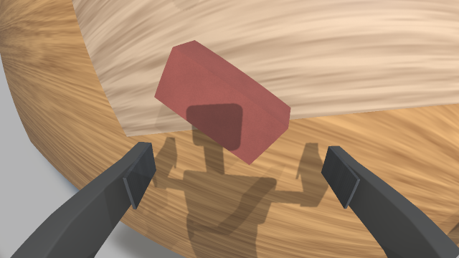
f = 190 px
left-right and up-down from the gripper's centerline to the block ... Left: 0.012m, up: 0.030m.
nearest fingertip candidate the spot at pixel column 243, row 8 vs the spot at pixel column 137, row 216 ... The spot at pixel column 243, row 8.
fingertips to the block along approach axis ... 0.021m.
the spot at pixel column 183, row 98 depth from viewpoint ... 0.129m.
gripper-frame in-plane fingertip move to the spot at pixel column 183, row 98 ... Left: 0.038m, up: 0.030m.
